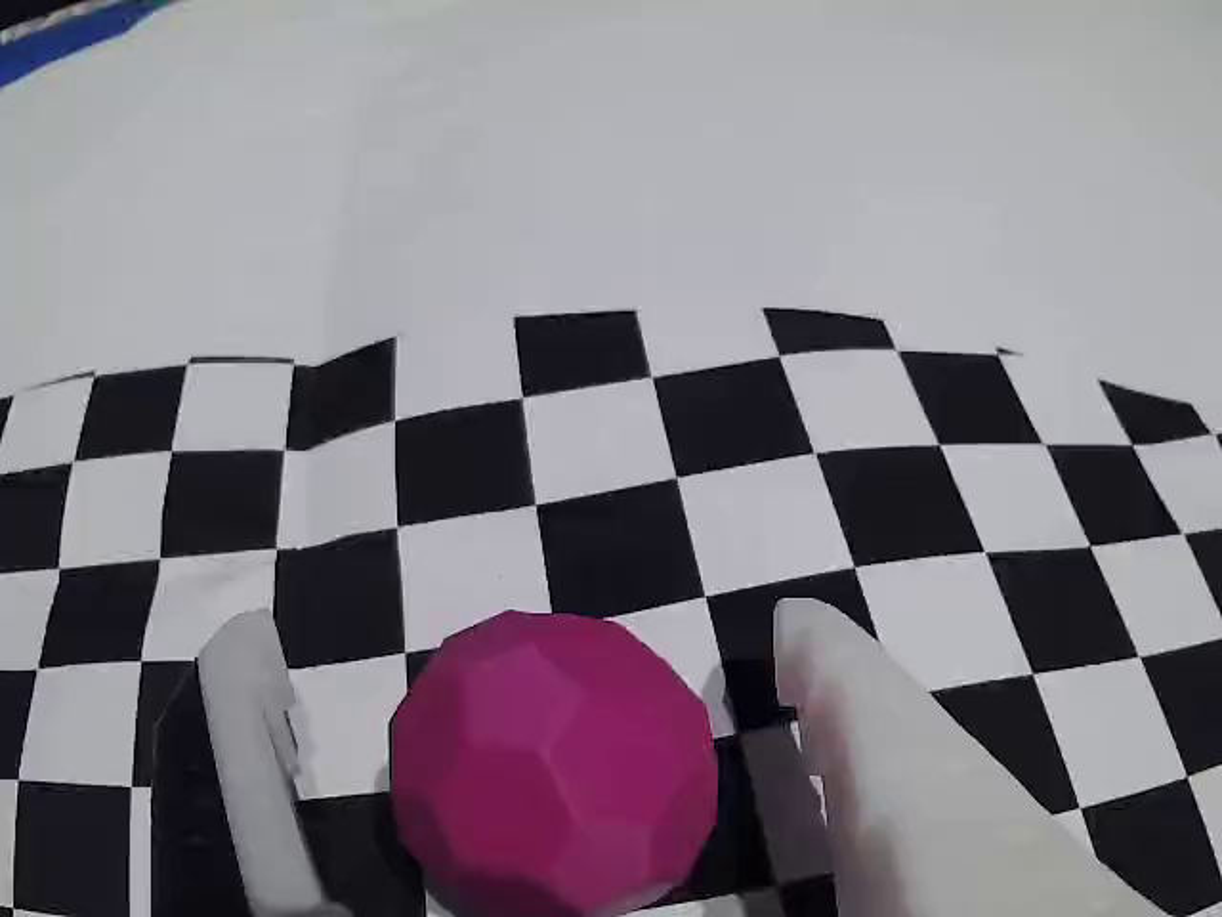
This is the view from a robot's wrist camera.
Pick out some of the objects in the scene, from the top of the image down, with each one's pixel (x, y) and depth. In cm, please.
black white checkered cloth: [1039, 547]; 14.3 cm
pink faceted ball: [543, 765]; 8.7 cm

